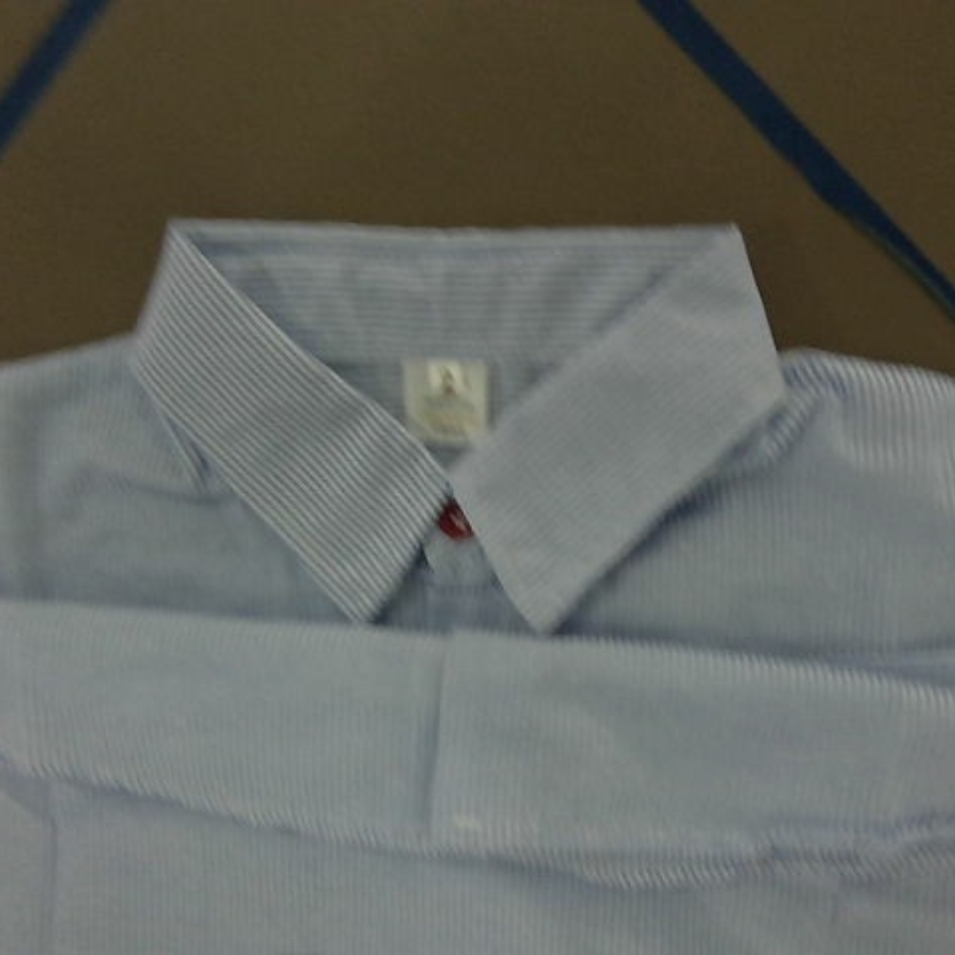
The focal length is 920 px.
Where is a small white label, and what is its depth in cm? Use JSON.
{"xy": [446, 388], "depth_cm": 25.9}
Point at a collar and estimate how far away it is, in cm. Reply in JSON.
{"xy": [641, 323], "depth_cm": 24.5}
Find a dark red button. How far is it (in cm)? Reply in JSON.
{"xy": [454, 526], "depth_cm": 26.4}
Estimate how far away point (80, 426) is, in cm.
27.6
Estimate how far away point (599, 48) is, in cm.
24.4
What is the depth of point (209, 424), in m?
0.264
